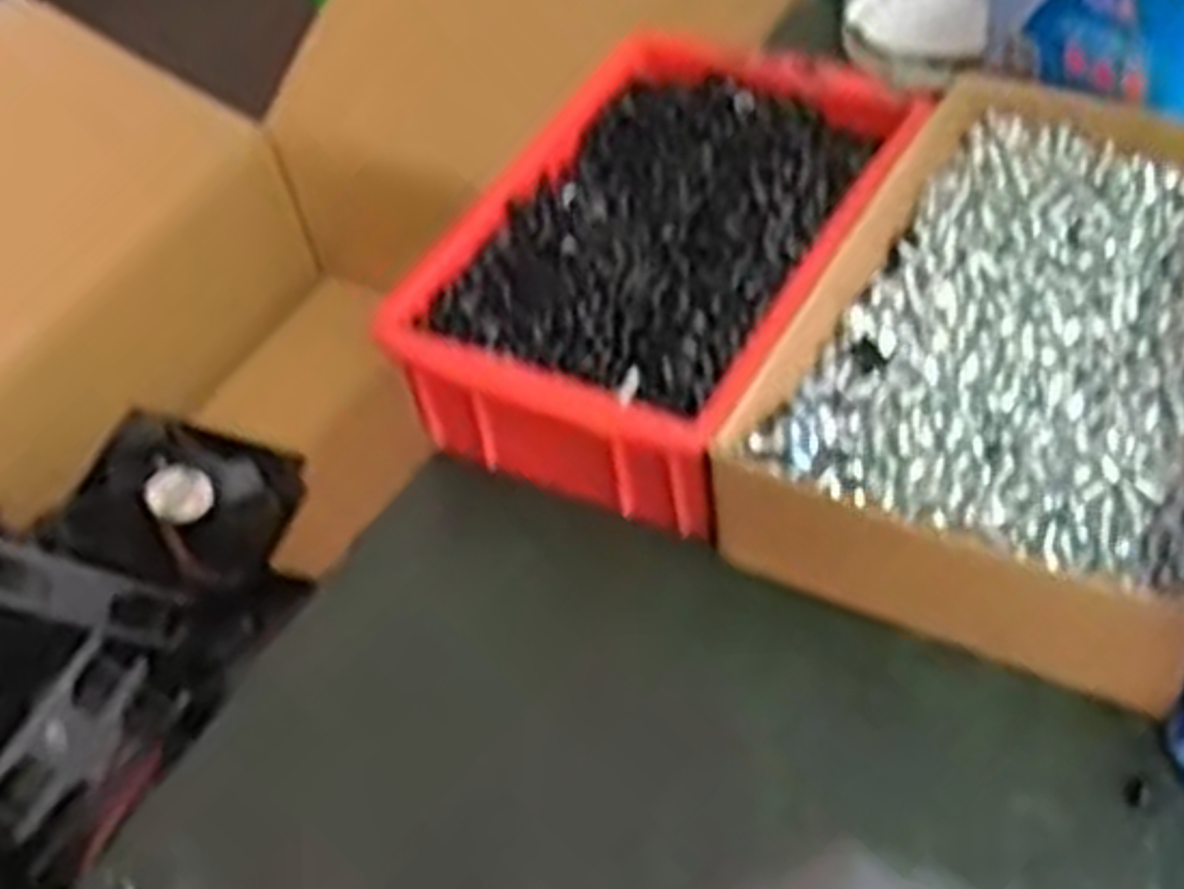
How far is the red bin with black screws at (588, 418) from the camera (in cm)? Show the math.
Edge pixels: (737, 51), (514, 478)
Real size ≈ 17.8 cm
Size in the image = √((737 − 514)² + (478 − 51)²) = 482 px
Focal length ≈ 1520 px
Distance from the camera = focal length × real size ÷ size in the image = 1520 × 17.8 ÷ 482 = 56.1 cm
